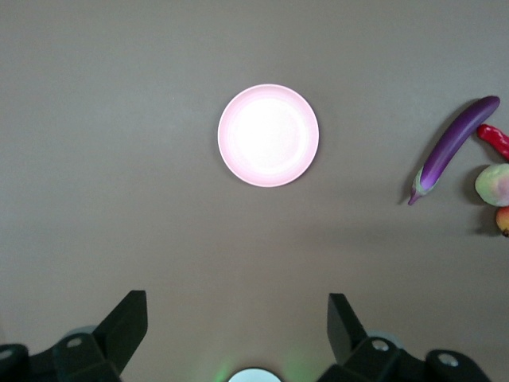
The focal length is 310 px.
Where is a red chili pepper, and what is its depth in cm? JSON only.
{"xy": [488, 133], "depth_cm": 58.5}
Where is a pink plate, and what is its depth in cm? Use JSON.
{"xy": [267, 133], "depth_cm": 61.9}
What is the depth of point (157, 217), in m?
0.670
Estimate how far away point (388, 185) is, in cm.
63.3
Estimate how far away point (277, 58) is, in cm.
60.3
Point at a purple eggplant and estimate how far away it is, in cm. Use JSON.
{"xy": [471, 118], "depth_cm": 56.9}
